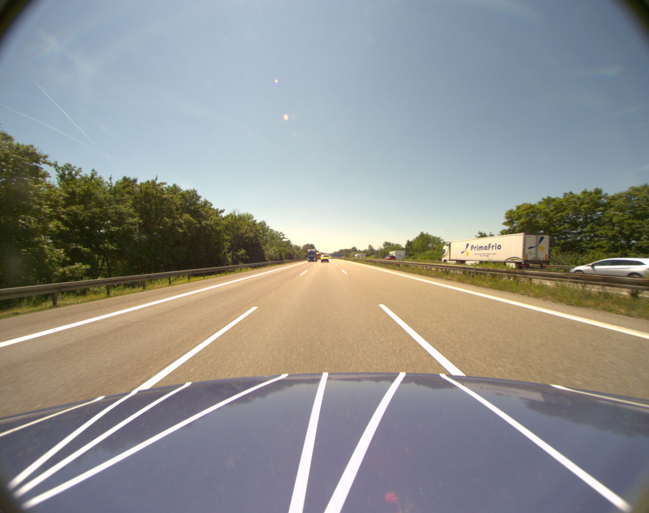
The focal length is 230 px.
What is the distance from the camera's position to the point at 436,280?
13.9 meters

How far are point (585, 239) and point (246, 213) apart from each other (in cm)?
5804

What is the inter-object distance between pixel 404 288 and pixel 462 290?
2409 mm

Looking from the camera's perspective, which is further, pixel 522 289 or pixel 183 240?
pixel 183 240

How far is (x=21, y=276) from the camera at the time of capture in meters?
10.4

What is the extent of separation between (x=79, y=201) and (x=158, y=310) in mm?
14563

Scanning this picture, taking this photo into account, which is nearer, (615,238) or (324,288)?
(324,288)

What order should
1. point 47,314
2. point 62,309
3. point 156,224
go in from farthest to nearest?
point 156,224, point 62,309, point 47,314

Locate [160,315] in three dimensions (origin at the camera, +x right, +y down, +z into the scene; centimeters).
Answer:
(-497, 168, 684)

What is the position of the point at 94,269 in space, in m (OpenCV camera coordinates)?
(-14.34, 0.64, 14.15)

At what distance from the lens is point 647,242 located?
2211cm

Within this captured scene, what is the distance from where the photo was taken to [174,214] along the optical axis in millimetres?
20340

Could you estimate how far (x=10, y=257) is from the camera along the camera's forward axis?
932cm

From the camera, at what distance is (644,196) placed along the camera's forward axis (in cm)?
2325

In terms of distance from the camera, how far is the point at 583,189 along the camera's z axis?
29.8 m

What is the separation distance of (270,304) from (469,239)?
32711 mm

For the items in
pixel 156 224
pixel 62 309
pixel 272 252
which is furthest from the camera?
pixel 272 252

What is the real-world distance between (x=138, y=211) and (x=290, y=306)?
18.5 metres

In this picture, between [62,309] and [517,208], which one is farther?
[517,208]

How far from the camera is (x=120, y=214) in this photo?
16230 mm

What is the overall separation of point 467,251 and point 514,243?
7968 millimetres

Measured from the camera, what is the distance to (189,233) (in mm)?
21982

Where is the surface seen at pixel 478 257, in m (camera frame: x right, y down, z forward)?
(20.06, -0.22, 29.84)
